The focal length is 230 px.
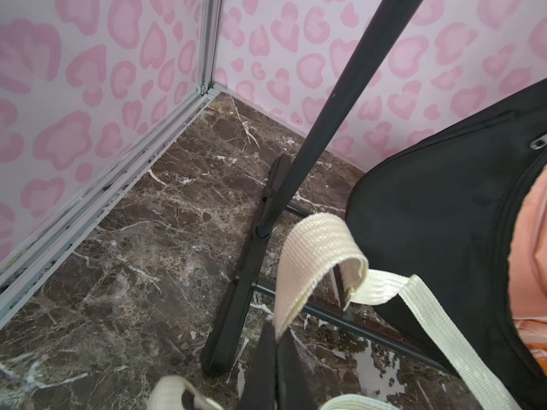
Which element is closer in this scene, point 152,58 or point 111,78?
point 111,78

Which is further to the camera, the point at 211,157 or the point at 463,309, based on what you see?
the point at 211,157

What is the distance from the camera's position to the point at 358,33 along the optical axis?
0.460 metres

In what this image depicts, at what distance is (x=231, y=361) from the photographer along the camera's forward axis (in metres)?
0.293

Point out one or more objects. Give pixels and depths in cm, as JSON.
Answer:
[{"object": "hanging black fabric sling bag", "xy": [433, 230], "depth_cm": 25.4}]

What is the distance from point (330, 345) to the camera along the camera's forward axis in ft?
1.209

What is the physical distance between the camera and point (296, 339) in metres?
0.357

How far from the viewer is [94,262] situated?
32.1 centimetres

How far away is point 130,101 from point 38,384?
39.6 centimetres

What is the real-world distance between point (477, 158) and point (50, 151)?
0.507 m

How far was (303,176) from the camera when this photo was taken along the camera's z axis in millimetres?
262

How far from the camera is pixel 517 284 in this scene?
0.282 metres

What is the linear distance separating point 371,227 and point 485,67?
1.405 ft

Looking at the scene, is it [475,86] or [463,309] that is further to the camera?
[475,86]

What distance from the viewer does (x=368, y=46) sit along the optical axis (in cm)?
15.9

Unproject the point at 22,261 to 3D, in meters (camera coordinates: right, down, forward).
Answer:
(-0.352, 0.075, 0.324)

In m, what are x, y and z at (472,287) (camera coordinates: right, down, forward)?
(0.218, 0.084, 0.249)

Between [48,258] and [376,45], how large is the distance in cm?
45.8
